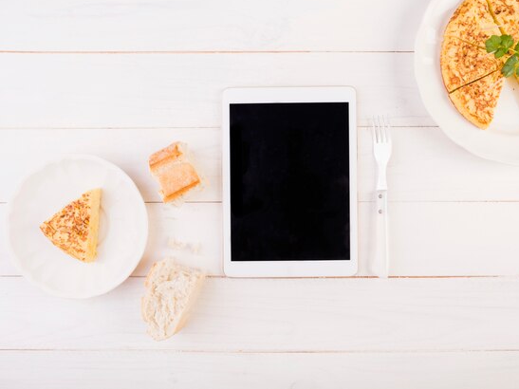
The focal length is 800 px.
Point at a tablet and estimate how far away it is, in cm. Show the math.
Position in the image: (290, 182)
Edge pixels: (288, 275), (290, 89)
Size in pixels = sqrt((290 - 288)^2 + (275 - 89)^2) = 186 px
True size: about 23.7 cm
Distance = focal length * true size / size in pixels = 800 * 23.7 / 186 = 101.9 cm
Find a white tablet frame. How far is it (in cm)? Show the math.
Position in the image: (290, 265)
Edge pixels: (287, 276), (292, 88)
Size in pixels = sqrt((292 - 287)^2 + (276 - 88)^2) = 188 px
True size: about 24.1 cm
Distance = focal length * true size / size in pixels = 800 * 24.1 / 188 = 102.6 cm
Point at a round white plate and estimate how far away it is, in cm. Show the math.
Position in the image: (111, 226)
Edge pixels: (18, 268), (134, 186)
Size in pixels = sqrt((134 - 18)^2 + (268 - 186)^2) = 142 px
True size: about 18.2 cm
Distance = focal length * true size / size in pixels = 800 * 18.2 / 142 = 102.5 cm
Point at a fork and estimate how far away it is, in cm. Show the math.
Position in the image: (381, 190)
Edge pixels: (381, 116), (383, 277)
Size in pixels = sqrt((383 - 381)^2 + (277 - 116)^2) = 161 px
True size: about 20.7 cm
Distance = focal length * true size / size in pixels = 800 * 20.7 / 161 = 102.9 cm
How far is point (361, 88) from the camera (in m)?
1.043
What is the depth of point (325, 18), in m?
1.043
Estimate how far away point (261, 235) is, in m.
1.025
